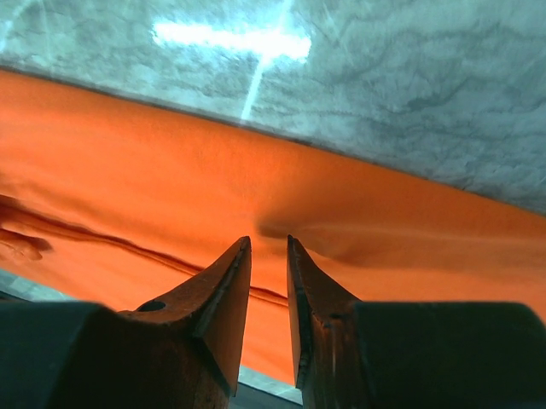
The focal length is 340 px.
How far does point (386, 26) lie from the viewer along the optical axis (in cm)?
8.7

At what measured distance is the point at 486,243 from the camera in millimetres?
119

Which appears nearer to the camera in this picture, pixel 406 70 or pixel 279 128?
pixel 406 70

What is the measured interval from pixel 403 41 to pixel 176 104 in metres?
0.081

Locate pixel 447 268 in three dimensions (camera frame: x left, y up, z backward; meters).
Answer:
(-0.069, -0.027, -0.137)

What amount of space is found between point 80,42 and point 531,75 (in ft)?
0.472

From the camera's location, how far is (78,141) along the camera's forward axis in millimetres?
154

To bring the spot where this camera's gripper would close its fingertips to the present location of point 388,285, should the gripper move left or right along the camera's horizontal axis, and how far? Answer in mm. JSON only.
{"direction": "right", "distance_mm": 55}

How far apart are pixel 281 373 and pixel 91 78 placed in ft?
0.803

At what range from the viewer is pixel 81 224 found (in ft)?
0.694

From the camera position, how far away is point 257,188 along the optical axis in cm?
13.7

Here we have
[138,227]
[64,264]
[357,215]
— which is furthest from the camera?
[64,264]

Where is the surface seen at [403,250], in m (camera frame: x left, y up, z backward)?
(-0.051, -0.020, -0.137)

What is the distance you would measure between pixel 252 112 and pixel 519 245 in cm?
10.5

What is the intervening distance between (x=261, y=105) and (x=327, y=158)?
29mm

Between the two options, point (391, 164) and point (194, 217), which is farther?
point (194, 217)

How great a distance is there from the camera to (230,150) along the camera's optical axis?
13.0 centimetres

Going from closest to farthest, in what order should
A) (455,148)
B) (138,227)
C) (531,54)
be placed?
1. (531,54)
2. (455,148)
3. (138,227)

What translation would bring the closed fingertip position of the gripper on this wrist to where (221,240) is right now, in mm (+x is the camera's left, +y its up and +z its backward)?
(25, -1, -26)

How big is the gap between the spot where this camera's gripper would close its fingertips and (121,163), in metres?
0.078

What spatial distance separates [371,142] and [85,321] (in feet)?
0.318

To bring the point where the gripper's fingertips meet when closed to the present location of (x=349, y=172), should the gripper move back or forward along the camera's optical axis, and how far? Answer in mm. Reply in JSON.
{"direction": "back", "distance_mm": 29}

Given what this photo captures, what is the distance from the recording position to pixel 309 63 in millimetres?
100

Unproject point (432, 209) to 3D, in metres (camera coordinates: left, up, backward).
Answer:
(-0.054, -0.002, -0.117)

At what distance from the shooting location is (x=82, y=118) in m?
0.141

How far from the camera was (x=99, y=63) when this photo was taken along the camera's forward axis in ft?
0.410

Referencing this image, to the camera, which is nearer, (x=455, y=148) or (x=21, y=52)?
(x=455, y=148)
